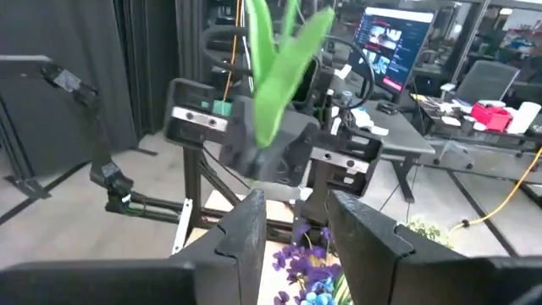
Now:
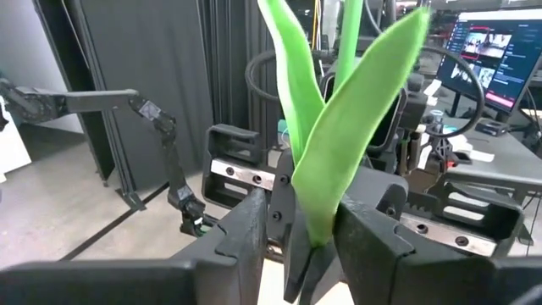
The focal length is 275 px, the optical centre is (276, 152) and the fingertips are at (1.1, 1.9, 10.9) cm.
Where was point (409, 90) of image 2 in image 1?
[323, 63]
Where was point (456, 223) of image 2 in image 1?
[349, 154]
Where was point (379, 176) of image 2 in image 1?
[301, 116]
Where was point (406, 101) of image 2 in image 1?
[320, 70]
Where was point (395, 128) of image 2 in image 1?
[313, 90]
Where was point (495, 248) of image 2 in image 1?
[368, 167]
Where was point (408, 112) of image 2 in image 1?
[322, 79]
